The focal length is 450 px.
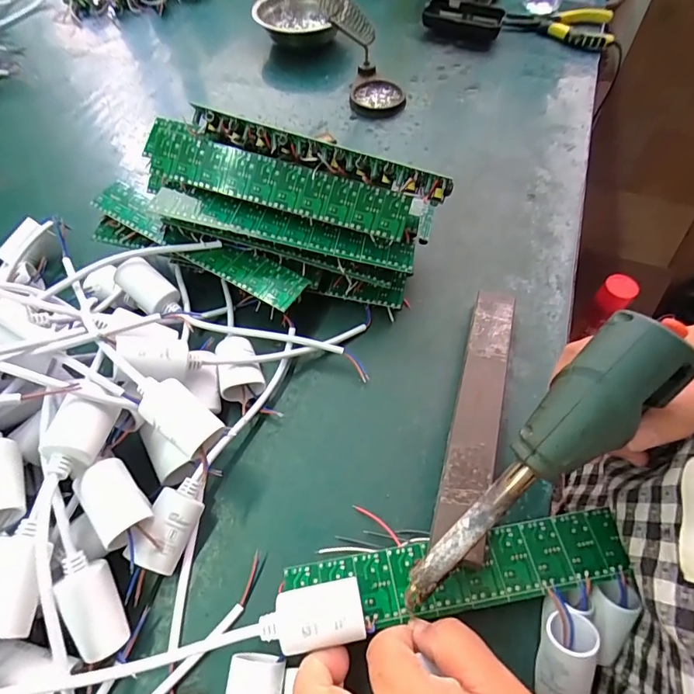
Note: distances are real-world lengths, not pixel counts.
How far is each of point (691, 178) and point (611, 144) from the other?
0.570 ft

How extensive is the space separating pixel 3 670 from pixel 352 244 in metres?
0.325

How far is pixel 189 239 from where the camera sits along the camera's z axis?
371 mm

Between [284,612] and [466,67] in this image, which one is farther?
[466,67]

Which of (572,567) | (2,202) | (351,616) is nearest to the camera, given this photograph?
(351,616)

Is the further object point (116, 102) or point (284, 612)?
point (116, 102)

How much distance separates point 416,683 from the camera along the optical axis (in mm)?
195

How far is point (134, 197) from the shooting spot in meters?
0.389

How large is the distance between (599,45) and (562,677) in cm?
64.1

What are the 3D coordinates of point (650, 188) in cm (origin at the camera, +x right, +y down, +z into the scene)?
(59.5, -31.1, 88.1)

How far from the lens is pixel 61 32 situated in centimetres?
66.5

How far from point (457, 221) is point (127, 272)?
29.2 centimetres

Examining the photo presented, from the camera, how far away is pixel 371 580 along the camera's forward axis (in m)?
0.261

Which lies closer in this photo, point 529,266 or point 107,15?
point 529,266

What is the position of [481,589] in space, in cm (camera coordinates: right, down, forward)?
(7.7, 13.9, 25.7)

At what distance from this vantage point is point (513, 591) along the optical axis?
0.256 metres

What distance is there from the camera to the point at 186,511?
0.893 ft

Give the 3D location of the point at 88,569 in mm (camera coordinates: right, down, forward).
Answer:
(-140, 121, 244)

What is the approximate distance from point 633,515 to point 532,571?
0.065 metres

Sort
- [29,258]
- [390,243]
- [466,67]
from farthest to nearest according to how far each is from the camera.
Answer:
[466,67]
[29,258]
[390,243]

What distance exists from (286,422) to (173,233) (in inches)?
7.28

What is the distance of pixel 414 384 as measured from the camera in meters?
0.347

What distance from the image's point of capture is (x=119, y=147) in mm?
505
